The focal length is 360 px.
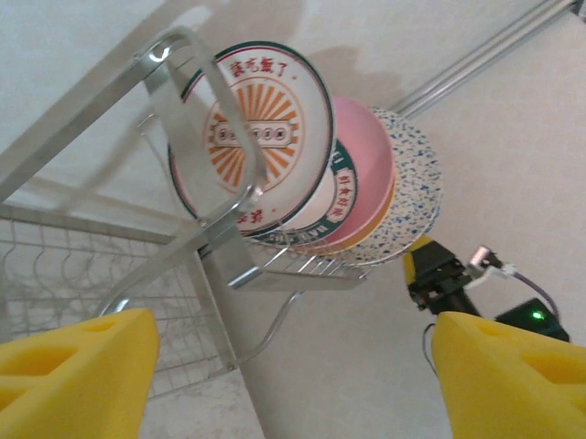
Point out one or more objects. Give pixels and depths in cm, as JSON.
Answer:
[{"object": "pink plate", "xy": [366, 165], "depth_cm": 43.0}]

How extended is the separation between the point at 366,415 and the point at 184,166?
62.4 cm

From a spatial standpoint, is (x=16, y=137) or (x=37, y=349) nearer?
(x=37, y=349)

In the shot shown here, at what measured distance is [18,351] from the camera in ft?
0.229

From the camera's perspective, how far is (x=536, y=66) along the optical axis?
68.7 centimetres

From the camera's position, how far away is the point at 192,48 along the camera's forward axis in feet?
1.029

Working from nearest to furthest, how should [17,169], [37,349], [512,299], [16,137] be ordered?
[37,349], [17,169], [16,137], [512,299]

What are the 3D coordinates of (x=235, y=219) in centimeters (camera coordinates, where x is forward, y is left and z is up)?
(27.6, 4.3, -0.2)

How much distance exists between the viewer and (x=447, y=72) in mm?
731

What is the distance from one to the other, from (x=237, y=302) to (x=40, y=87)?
2.002ft

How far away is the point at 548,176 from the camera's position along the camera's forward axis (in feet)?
2.113

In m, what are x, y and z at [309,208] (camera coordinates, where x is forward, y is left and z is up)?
(0.415, -0.020, 0.010)

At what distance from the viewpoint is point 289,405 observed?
0.769 meters

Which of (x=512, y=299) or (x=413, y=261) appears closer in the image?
(x=413, y=261)

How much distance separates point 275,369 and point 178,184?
58.7cm

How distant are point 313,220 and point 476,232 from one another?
0.427m

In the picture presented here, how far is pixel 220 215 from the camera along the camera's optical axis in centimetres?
27.1

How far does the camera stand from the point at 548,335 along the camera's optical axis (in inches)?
17.07
